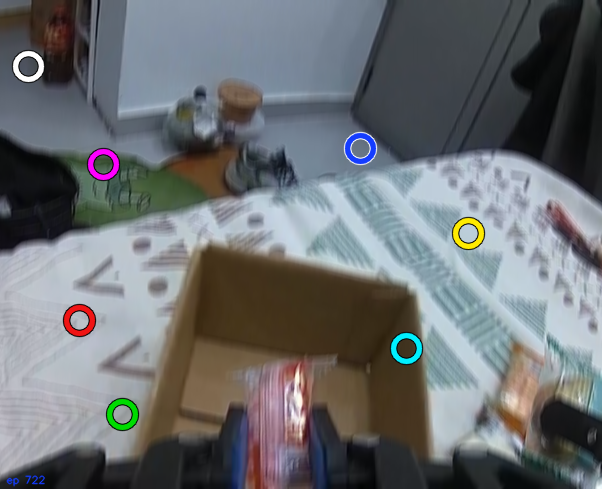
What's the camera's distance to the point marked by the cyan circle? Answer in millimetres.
I'd estimate 316 millimeters.
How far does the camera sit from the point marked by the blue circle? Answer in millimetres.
1696 millimeters or so.
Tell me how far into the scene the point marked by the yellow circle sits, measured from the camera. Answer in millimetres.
Depth: 587 millimeters.
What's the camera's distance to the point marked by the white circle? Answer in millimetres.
The depth is 1591 millimeters.
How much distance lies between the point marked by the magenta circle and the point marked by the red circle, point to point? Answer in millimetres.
Roughly 1000 millimeters.
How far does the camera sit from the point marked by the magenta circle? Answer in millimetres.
Around 1250 millimeters.
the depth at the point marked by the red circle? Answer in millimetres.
Looks like 359 millimeters.
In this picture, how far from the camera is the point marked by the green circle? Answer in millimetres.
Approximately 315 millimeters.
